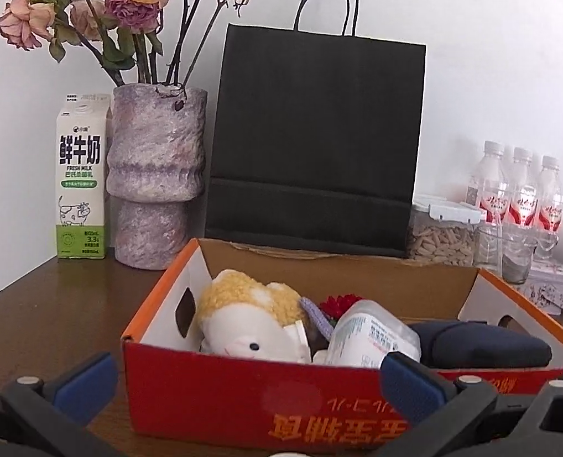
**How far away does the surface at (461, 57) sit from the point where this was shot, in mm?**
Somewhere near 572 millimetres.

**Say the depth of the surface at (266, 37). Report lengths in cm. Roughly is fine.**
Roughly 48 centimetres.

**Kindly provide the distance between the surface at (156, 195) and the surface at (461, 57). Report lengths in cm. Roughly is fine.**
I'd say 50 centimetres.

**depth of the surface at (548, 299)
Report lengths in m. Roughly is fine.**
Approximately 0.50 metres.

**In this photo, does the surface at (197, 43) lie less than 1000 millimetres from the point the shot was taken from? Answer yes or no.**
Yes.

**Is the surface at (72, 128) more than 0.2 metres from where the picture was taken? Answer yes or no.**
Yes.

